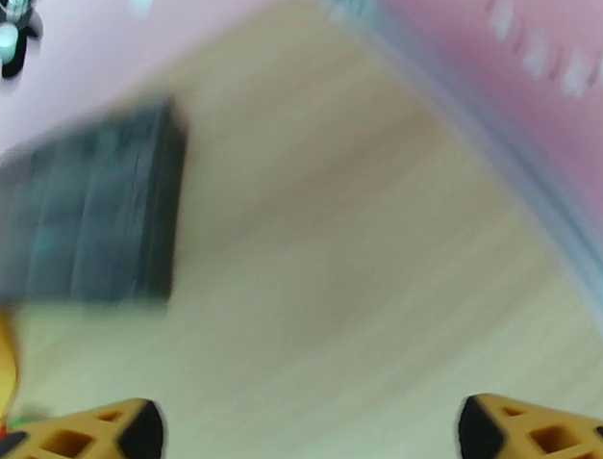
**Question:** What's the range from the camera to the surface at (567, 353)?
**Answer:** Looks like 23.7 centimetres.

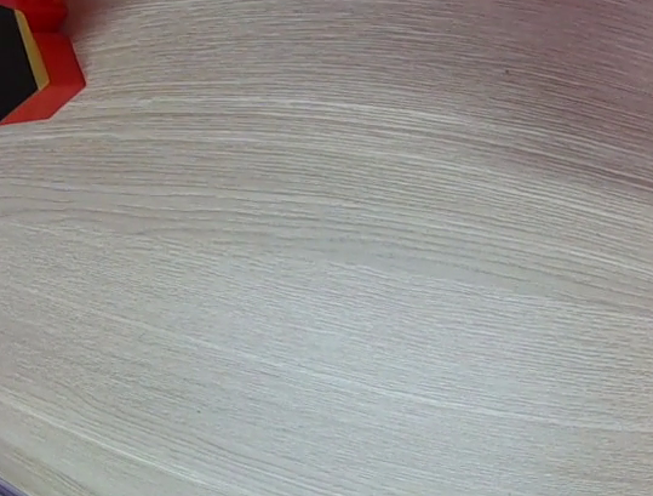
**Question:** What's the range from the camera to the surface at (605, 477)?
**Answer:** Looks like 17.3 centimetres.

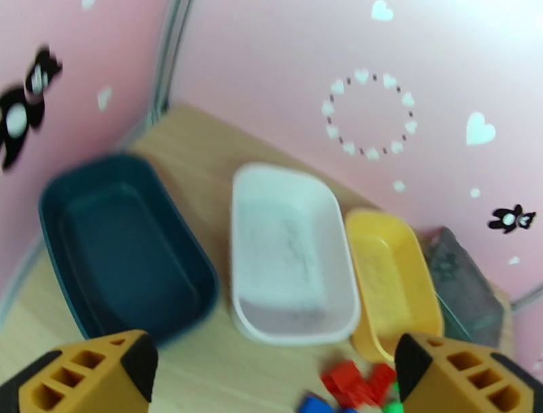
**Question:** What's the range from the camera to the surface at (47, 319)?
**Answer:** Looks like 23.3 centimetres.

